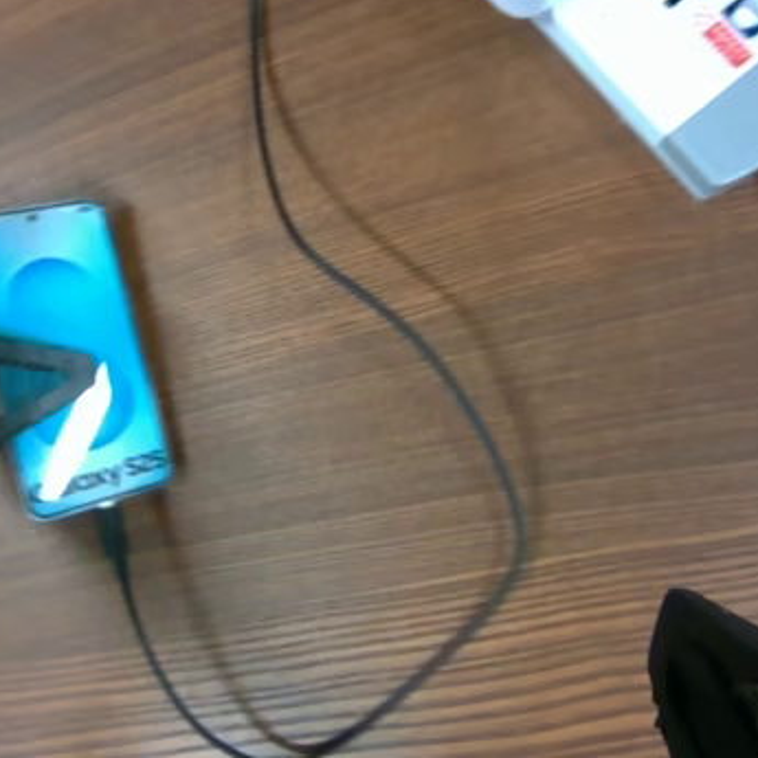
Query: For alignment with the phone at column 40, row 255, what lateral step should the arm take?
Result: It's 128mm left.
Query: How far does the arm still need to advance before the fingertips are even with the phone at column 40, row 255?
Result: 250mm in the pointing direction.
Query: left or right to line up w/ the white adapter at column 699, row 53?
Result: Going by the photo, right.
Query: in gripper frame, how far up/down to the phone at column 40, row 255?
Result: Go 23mm down.
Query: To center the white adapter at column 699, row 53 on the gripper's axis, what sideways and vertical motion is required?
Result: The gripper should go 150mm right and 66mm up.
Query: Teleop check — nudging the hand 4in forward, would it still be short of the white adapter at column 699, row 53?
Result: yes
